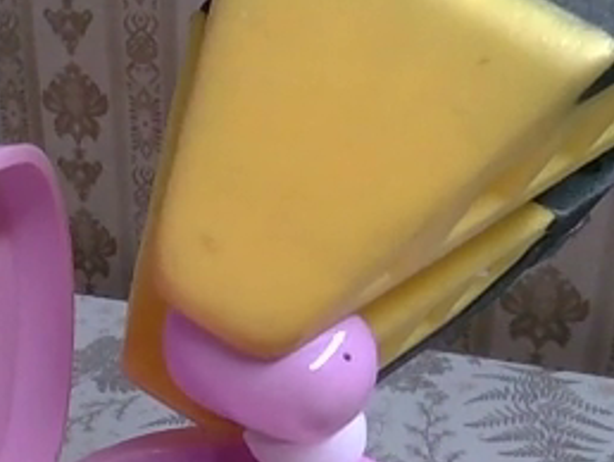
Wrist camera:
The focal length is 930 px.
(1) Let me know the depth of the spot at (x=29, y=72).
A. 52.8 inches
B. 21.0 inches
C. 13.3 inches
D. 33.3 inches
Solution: D
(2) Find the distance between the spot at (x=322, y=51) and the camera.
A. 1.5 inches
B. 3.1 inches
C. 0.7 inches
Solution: B
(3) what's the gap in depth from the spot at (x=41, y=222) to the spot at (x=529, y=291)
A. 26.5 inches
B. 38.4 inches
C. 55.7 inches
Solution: A
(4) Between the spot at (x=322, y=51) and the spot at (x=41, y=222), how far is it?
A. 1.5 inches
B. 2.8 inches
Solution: A
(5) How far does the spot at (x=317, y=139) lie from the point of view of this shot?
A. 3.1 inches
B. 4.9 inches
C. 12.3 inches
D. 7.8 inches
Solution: A
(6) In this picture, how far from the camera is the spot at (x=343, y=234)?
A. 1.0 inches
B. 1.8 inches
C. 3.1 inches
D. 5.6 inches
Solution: C
